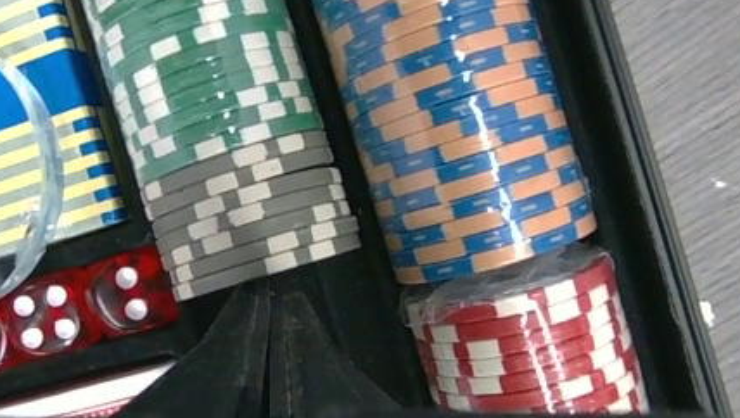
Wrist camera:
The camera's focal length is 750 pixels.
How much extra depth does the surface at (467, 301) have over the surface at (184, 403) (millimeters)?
52 millimeters.
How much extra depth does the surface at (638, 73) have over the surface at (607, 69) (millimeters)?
34 millimeters.
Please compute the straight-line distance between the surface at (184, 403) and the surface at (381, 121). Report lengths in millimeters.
69 millimeters.
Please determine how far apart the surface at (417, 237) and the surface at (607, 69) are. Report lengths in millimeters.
46 millimeters.
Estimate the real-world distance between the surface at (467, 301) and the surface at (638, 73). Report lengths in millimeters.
76 millimeters.
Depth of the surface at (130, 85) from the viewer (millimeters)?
136 millimeters.
